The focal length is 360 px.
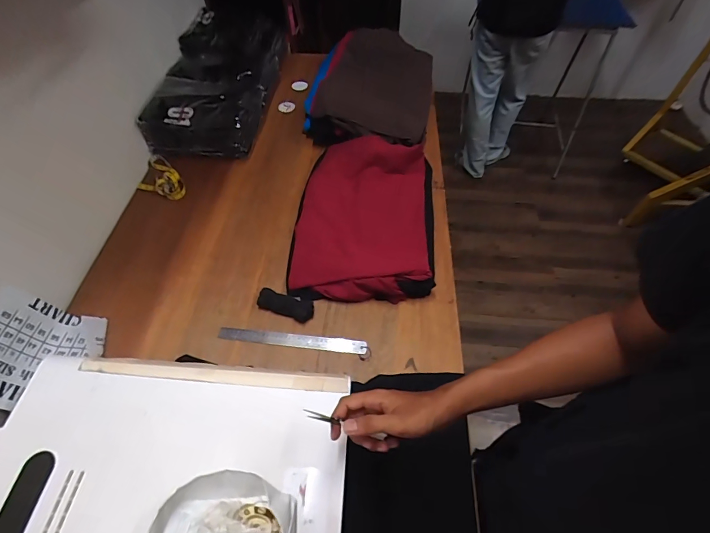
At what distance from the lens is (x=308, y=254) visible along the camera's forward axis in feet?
2.95

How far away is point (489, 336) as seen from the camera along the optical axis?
1666mm

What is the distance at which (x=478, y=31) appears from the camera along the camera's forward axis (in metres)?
1.92

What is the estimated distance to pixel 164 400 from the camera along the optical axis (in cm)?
56.0

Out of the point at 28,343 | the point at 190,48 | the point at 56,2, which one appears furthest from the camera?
the point at 190,48

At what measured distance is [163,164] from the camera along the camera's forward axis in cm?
109.0

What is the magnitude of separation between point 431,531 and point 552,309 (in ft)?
4.80

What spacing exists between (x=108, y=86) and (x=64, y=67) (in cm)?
10.3

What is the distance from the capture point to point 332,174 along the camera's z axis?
3.417ft

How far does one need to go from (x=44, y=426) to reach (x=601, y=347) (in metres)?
0.77

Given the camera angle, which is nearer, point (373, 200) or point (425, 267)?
point (425, 267)

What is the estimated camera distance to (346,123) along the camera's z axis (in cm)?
106.1

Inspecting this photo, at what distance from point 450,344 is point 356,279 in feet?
0.81

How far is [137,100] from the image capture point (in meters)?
1.06

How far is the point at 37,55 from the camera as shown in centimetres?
86.8

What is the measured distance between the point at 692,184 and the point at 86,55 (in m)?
2.54

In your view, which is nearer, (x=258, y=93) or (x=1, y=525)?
(x=1, y=525)

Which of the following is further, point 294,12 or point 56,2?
point 294,12

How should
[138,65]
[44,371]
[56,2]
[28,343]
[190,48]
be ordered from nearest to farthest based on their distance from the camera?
1. [44,371]
2. [28,343]
3. [56,2]
4. [138,65]
5. [190,48]

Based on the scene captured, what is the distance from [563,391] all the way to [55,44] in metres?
1.27

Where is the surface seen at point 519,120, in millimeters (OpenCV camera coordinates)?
(1067, -943, 2362)

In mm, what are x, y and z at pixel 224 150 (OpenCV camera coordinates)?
(-393, -349, 1094)

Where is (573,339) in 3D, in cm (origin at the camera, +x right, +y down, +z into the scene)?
(26.9, 8.9, 44.8)
